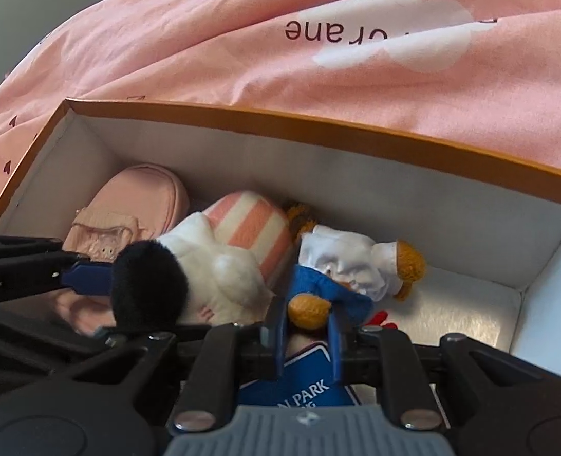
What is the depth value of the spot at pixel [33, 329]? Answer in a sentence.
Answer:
Its depth is about 10.8cm.
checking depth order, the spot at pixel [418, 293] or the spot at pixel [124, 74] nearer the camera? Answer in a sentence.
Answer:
The spot at pixel [418, 293] is nearer.
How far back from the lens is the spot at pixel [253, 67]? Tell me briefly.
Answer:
Maybe 30.3cm.
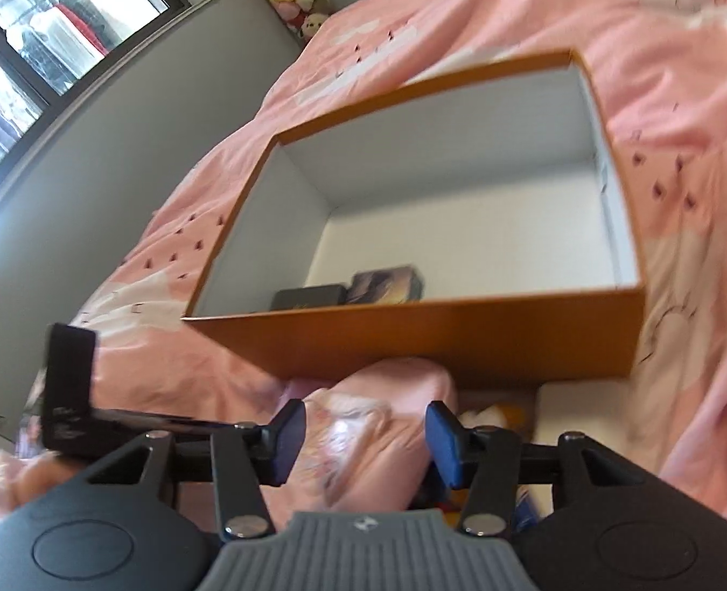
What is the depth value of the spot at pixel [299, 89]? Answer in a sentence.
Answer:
Its depth is about 73.5cm.
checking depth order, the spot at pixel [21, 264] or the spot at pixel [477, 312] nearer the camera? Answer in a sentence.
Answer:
The spot at pixel [477, 312] is nearer.
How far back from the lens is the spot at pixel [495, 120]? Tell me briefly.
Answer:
Maybe 30.9cm.
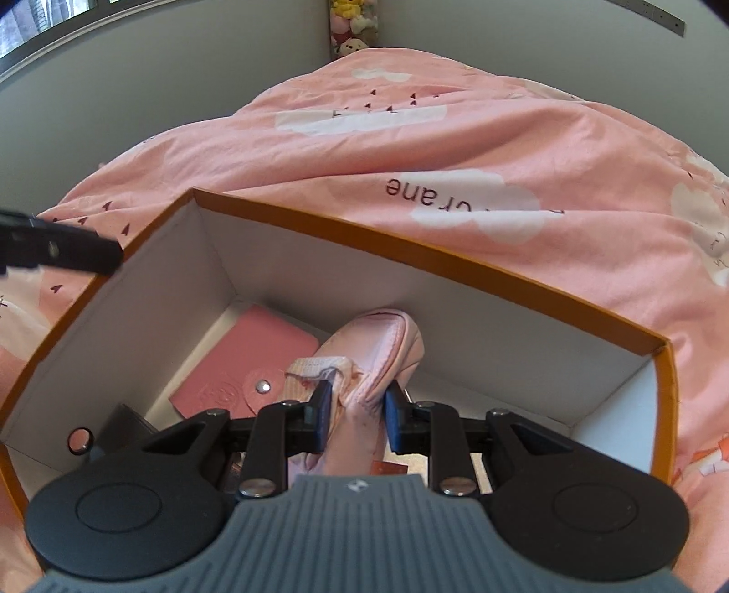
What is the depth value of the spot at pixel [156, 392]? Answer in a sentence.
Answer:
Its depth is about 22.4cm.
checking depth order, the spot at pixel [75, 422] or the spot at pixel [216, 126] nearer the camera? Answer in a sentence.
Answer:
The spot at pixel [75, 422] is nearer.
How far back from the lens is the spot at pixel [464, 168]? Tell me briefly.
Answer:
Maybe 31.2cm.
